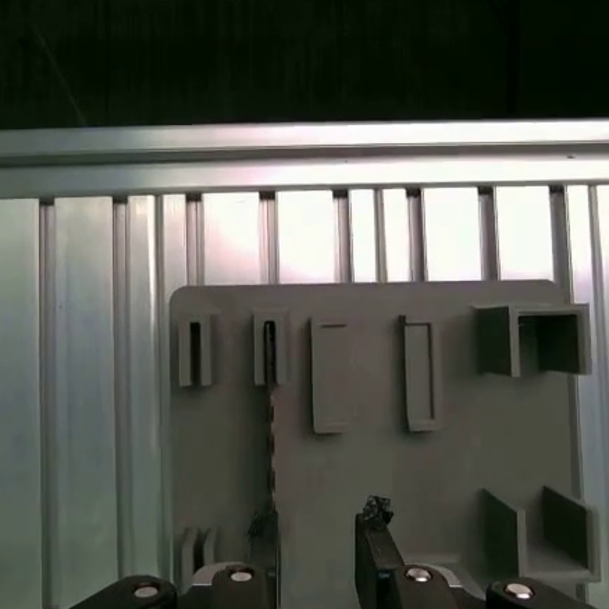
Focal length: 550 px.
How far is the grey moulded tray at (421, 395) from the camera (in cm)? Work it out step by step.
Physical span ~ 21.3 cm
Edges: (173, 457), (576, 450)
Apparent span = sqrt((576 - 173)**2 + (457 - 450)**2) = 403 px
Distance = focal length * physical span / apparent span = 550 * 21.3 / 403 = 29.1 cm
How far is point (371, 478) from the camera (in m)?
0.284
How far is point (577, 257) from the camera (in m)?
0.300
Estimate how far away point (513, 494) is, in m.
0.285
